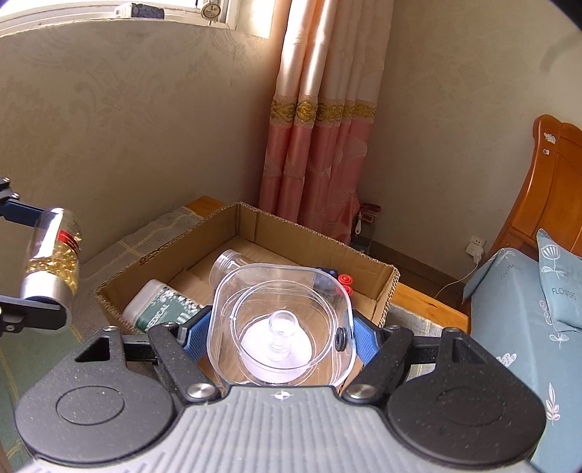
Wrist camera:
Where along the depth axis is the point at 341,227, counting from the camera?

Around 107.6cm.

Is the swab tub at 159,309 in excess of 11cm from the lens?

Yep.

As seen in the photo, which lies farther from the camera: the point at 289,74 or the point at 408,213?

The point at 408,213.

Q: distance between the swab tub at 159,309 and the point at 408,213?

Around 124.1cm.

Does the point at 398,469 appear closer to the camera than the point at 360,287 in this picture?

Yep.

